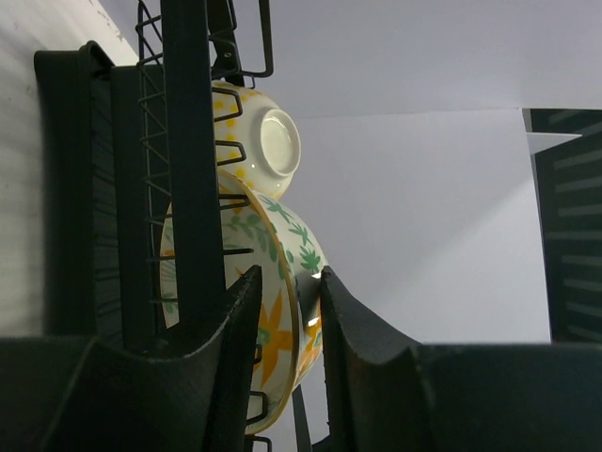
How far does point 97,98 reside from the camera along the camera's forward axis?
305mm

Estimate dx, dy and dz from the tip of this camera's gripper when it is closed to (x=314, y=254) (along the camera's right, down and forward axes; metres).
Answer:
(0.011, -0.014, 0.001)

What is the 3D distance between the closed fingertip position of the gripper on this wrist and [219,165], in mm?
139

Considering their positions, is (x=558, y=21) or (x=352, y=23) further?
(x=558, y=21)

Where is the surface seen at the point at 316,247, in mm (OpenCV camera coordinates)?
(4, 8, 157)

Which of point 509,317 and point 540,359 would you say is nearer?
point 540,359

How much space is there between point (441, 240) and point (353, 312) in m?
0.990

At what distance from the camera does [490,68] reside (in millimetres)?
762

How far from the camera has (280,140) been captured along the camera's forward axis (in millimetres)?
286

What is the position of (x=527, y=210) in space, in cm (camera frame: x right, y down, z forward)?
(63.8, -5.4, 105.4)

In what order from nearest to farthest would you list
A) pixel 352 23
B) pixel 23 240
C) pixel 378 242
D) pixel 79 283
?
pixel 23 240, pixel 79 283, pixel 352 23, pixel 378 242

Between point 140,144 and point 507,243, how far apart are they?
1029 millimetres

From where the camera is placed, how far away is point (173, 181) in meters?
0.141

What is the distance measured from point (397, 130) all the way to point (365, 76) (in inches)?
11.64

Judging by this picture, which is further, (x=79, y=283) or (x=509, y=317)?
(x=509, y=317)

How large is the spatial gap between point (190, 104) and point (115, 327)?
24.2cm

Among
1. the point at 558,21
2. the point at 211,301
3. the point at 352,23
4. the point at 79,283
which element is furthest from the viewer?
the point at 558,21

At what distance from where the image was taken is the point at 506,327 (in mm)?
1023

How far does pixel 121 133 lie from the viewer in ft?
0.999

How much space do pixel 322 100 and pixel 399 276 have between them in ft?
1.648

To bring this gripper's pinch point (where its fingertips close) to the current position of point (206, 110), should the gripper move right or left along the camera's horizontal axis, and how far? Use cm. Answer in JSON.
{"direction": "left", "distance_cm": 3.1}

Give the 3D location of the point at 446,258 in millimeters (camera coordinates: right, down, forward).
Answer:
(387, 81, 1016)

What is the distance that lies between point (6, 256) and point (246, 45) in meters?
0.478

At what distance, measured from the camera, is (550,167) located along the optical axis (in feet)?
9.080

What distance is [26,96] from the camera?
0.277m

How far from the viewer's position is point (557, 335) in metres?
2.718

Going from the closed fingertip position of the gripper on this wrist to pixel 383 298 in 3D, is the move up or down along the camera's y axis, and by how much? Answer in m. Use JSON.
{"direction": "down", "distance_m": 0.165}
